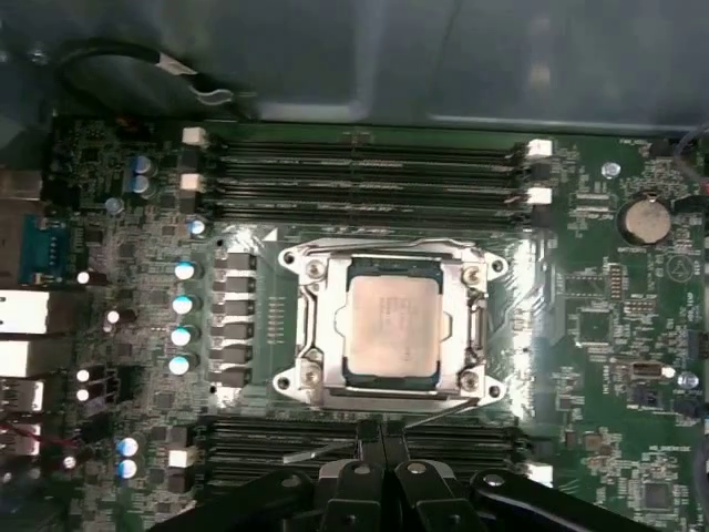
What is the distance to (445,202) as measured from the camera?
0.649 ft

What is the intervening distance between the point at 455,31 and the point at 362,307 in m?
0.109

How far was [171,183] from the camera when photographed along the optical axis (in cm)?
20.1

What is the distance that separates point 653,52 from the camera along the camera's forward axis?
0.139 m

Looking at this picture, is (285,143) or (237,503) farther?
(285,143)

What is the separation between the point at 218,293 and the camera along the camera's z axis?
198 millimetres

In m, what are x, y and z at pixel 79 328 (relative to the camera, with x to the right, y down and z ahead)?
(-0.122, 0.026, 0.195)

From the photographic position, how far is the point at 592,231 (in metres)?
0.200

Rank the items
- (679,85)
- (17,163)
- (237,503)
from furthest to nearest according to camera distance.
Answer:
(17,163), (679,85), (237,503)

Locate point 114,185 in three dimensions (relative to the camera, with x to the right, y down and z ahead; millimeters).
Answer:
(-109, -39, 201)

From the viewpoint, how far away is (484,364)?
0.192 meters

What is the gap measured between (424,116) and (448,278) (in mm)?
73

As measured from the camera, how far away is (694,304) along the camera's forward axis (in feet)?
0.650

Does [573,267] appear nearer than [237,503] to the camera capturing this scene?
No

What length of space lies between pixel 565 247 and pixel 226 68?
0.163 m

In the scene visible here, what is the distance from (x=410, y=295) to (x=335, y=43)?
10.2 centimetres

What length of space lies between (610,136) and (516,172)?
0.054 metres

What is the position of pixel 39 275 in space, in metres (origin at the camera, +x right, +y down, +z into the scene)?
(-0.138, 0.002, 0.192)

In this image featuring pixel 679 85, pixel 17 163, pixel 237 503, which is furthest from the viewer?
pixel 17 163

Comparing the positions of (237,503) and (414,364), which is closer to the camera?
(237,503)

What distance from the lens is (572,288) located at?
198 mm

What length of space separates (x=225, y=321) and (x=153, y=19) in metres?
0.117

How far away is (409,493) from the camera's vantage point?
0.100m
